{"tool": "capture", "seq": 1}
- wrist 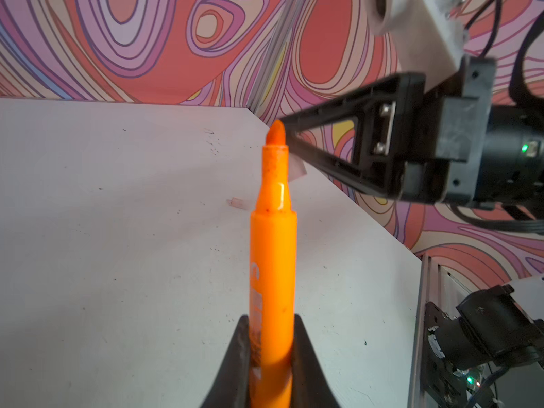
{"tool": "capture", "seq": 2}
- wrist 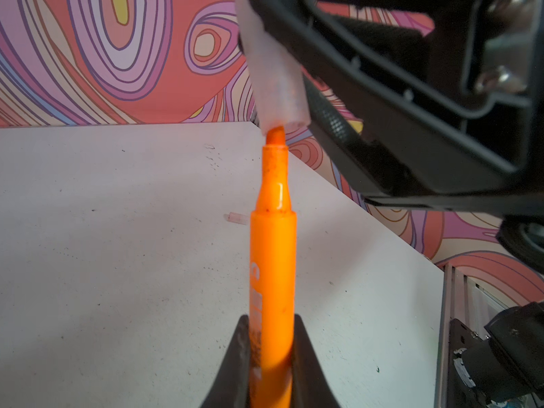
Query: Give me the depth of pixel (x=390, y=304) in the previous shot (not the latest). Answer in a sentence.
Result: The scene depth at pixel (x=390, y=304) in the previous shot (not the latest) is 16.8 in.
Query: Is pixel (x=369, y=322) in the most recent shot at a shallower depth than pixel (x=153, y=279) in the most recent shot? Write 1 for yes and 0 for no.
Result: 0
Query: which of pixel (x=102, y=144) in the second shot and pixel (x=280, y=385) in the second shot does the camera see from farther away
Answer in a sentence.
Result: Looking at pixel (x=102, y=144) in the second shot and pixel (x=280, y=385) in the second shot, the one further back is pixel (x=102, y=144) in the second shot.
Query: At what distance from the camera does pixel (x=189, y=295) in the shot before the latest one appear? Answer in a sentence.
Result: Pixel (x=189, y=295) in the shot before the latest one appears at a camera distance of 10.7 in.
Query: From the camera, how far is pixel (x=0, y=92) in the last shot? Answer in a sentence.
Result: In camera coordinates, pixel (x=0, y=92) in the last shot has a depth of 14.1 in.
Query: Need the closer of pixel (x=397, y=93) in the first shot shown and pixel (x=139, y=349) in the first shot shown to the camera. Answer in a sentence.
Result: Depth-wise, of pixel (x=397, y=93) in the first shot shown and pixel (x=139, y=349) in the first shot shown, the nearer is pixel (x=397, y=93) in the first shot shown.
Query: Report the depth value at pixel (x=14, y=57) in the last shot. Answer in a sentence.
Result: The camera is separated from pixel (x=14, y=57) in the last shot by 13.7 in.
